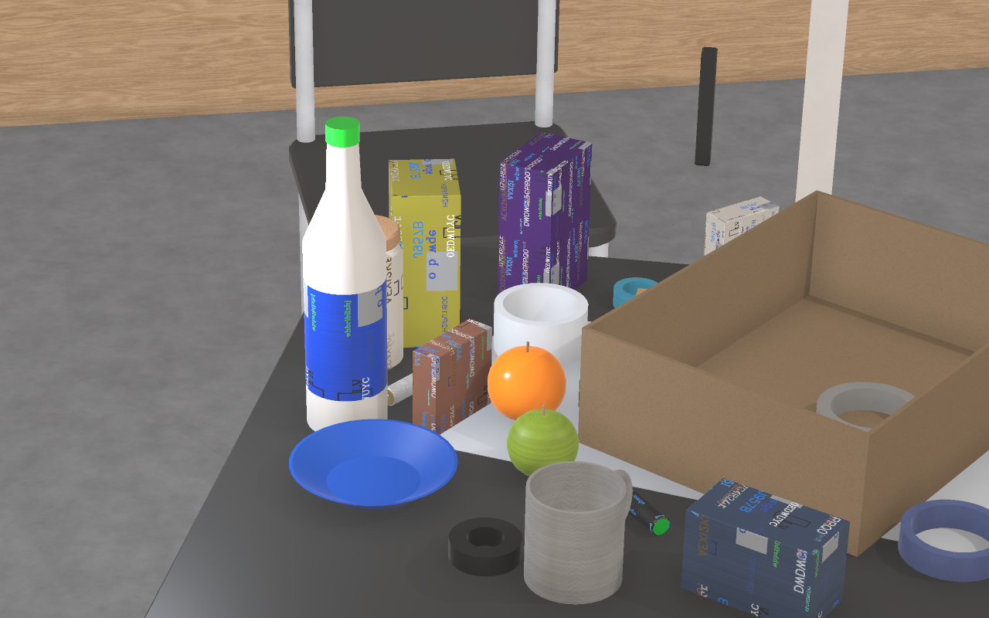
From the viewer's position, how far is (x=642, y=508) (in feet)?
6.667

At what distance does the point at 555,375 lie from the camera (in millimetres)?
2167

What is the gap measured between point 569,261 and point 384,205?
1.045 meters

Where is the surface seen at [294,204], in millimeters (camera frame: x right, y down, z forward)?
(-388, -203, 4526)

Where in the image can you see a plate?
(373, 463)

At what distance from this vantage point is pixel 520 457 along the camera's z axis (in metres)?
2.080

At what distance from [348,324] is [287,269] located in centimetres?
217.5

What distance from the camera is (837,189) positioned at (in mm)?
4626

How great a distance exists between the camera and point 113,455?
12.049ft

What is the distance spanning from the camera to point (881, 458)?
6.489ft

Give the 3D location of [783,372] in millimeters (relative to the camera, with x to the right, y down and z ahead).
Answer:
(284, 62, 2284)

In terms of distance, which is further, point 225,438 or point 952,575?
point 225,438

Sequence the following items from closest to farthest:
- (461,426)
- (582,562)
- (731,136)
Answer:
(582,562) < (461,426) < (731,136)

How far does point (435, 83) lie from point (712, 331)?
276.7 cm

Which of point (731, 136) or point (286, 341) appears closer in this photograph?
point (286, 341)

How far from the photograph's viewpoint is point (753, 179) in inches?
183.62

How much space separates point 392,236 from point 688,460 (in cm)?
36.4

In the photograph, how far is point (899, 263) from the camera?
235.0 cm
